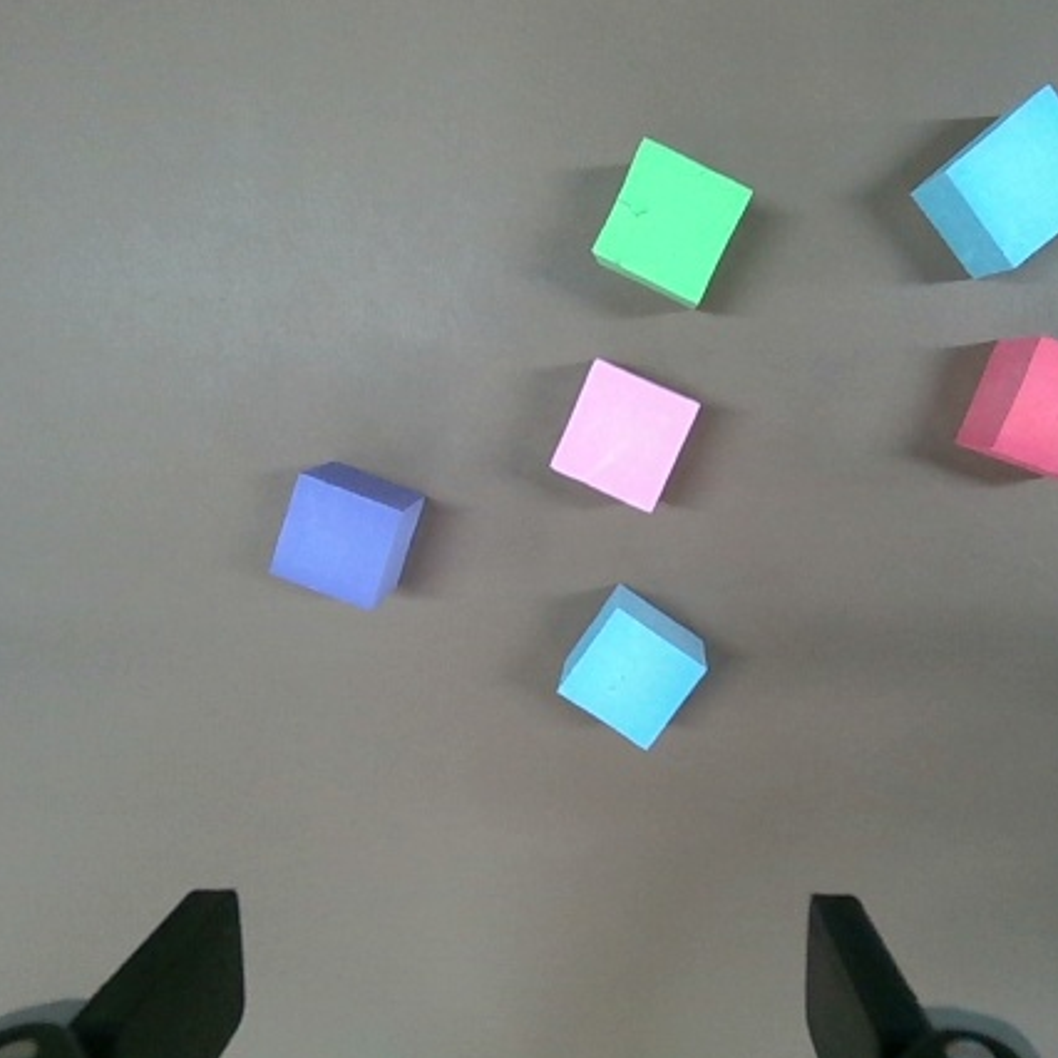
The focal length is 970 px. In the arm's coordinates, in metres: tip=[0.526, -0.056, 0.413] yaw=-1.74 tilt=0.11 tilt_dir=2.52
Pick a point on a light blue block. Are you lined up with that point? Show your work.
Light blue block: pixel (634, 669)
Where the gripper would land: (601, 557)
Error right in the image ~ 0.019 m
Error up in the image ~ -0.053 m
Image right, in the arm's axes = (cos(yaw), sin(yaw)) = (cos(-1.74), sin(-1.74)) = (-0.168, -0.986)
Image up, in the arm's axes = (-sin(yaw), cos(yaw)) = (0.986, -0.168)
Move = error right * image right + error up * image up = 0.019 * (-0.168, -0.986) + (-0.053) * (0.986, -0.168) = (-0.055, -0.010) m
Goal = tip + move = (0.526, -0.056) + (-0.055, -0.010) = (0.471, -0.066) m
Length of the move = sqrt((-0.055)**2 + (-0.010)**2) = 0.056 m
Lined up (within 0.02 m)? 0.056 >= 0.02, so no
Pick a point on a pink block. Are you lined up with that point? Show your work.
Pink block: pixel (1054, 403)
Where the gripper would land: (601, 557)
Error right in the image ~ 0.234 m
Error up in the image ~ 0.088 m
Image right, in the arm's axes = (cos(yaw), sin(yaw)) = (cos(-1.74), sin(-1.74)) = (-0.168, -0.986)
Image up, in the arm's axes = (-sin(yaw), cos(yaw)) = (0.986, -0.168)
Move = error right * image right + error up * image up = 0.234 * (-0.168, -0.986) + 0.088 * (0.986, -0.168) = (0.047, -0.246) m
Goal = tip + move = (0.526, -0.056) + (0.047, -0.246) = (0.573, -0.302) m
Length of the move = sqrt(0.047**2 + (-0.246)**2) = 0.250 m
Lined up (within 0.02 m)? 0.250 >= 0.02, so no
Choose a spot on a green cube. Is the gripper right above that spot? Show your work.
Green cube: pixel (679, 209)
Where the gripper would land: (601, 557)
Error right in the image ~ 0.043 m
Error up in the image ~ 0.185 m
Image right, in the arm's axes = (cos(yaw), sin(yaw)) = (cos(-1.74), sin(-1.74)) = (-0.168, -0.986)
Image up, in the arm's axes = (-sin(yaw), cos(yaw)) = (0.986, -0.168)
Move = error right * image right + error up * image up = 0.043 * (-0.168, -0.986) + 0.185 * (0.986, -0.168) = (0.175, -0.073) m
Goal = tip + move = (0.526, -0.056) + (0.175, -0.073) = (0.701, -0.129) m
Length of the move = sqrt(0.175**2 + (-0.073)**2) = 0.190 m
Lined up (within 0.02 m)? 0.190 >= 0.02, so no
